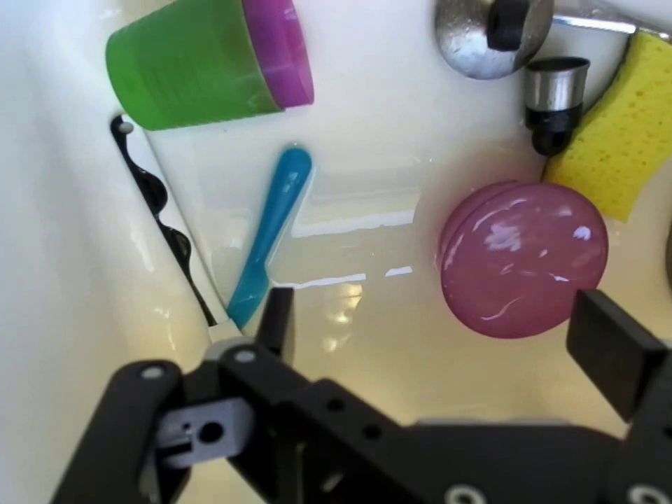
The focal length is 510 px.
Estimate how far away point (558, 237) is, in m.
0.350
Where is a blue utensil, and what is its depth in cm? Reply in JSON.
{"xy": [271, 231], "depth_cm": 37.5}
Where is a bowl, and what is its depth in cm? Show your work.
Location: (522, 259)
Endpoints: (436, 260), (607, 260)
Apparent size = 607 − 436 = 171 px
True size ≈ 12.1 cm
Depth = focal length × true size ÷ apparent size = 510 × 12.1 ÷ 171 = 36.1 cm
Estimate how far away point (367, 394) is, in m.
0.447
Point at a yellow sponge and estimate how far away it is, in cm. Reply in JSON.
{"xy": [638, 126], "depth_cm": 35.3}
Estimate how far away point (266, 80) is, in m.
0.267
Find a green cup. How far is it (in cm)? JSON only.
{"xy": [193, 67], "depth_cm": 26.7}
